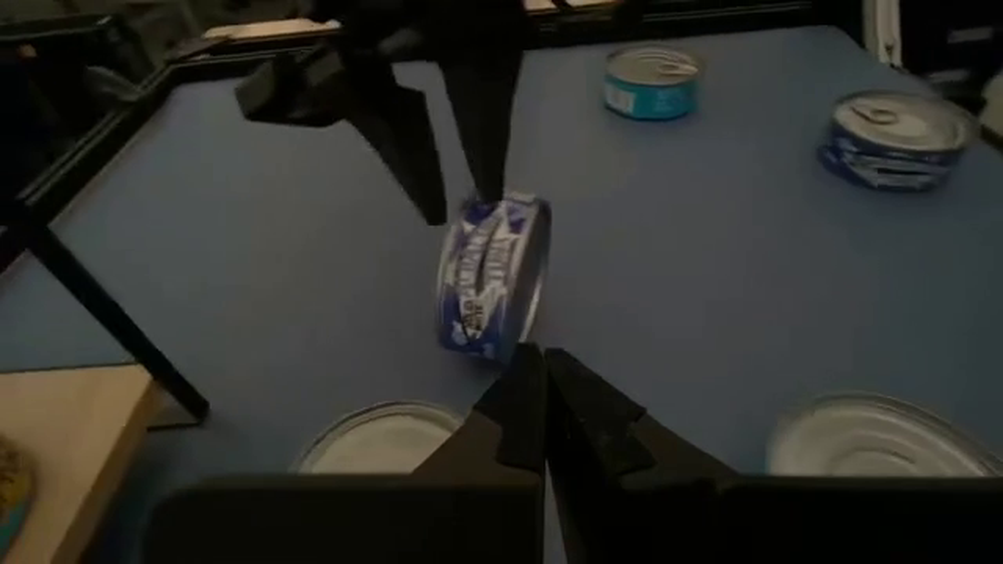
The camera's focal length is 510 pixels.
A hand reaching in from which edge of the photo is less likely to knock the teal tin at (652, 72), right or left?
Answer:
Left.
Is the strip of image to the left of the teal tin at (652, 72) wider than the strip to its right?
Answer:
Yes.
